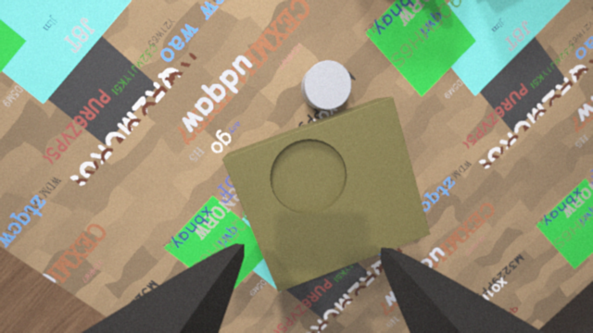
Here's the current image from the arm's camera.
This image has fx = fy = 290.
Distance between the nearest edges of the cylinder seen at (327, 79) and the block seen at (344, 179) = 0.5 centimetres
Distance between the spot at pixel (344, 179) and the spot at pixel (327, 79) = 7.1 centimetres
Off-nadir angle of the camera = 12 deg
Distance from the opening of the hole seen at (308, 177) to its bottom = 0.5 centimetres
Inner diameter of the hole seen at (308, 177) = 5.4 centimetres
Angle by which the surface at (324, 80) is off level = 0 deg
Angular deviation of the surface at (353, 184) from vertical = 90 deg
